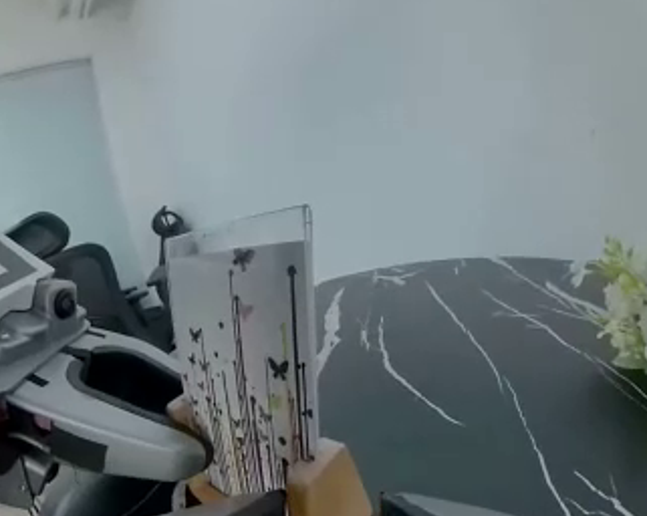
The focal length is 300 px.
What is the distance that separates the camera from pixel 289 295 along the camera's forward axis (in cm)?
10.6

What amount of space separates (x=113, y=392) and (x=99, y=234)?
2196 mm

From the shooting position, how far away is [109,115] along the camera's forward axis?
1.960 meters

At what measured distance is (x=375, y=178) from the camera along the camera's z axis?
0.771m

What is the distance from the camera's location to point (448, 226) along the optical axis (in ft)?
2.142

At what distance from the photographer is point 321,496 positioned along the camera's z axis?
0.281 feet

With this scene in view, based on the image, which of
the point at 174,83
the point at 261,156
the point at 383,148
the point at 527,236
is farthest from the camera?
the point at 174,83

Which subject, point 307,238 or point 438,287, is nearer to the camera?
point 307,238

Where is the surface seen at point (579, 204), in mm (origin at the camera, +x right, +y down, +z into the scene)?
(436, -120, 450)

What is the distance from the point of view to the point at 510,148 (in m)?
0.526

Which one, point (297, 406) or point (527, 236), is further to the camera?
point (527, 236)

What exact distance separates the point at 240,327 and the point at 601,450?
20.4 centimetres

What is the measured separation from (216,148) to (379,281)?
1.119 m

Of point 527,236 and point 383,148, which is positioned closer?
point 527,236

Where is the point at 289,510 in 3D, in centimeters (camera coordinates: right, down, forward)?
(-1.3, 9.0, 8.4)

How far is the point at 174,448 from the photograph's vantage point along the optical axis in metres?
0.112

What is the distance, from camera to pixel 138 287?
1.997 m

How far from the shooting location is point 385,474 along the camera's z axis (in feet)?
0.439

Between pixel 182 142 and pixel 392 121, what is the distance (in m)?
1.273

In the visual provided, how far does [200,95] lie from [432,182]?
1.186 metres

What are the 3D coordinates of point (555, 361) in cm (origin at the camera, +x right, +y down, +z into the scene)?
(19.0, 7.3, 20.0)

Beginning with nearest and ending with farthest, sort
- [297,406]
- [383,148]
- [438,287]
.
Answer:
[297,406] → [438,287] → [383,148]

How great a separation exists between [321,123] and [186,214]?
3.885ft
